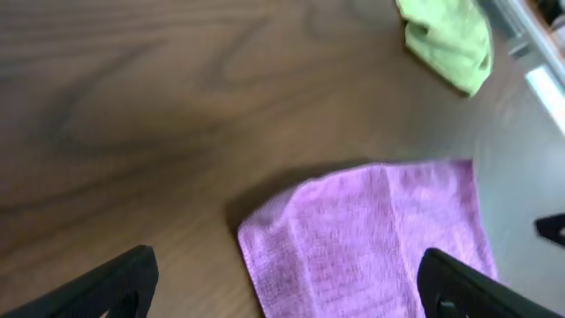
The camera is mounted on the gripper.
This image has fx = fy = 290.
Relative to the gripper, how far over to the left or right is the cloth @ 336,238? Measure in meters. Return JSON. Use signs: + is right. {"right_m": 0.042}
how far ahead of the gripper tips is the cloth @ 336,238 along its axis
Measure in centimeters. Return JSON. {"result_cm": 10.5}
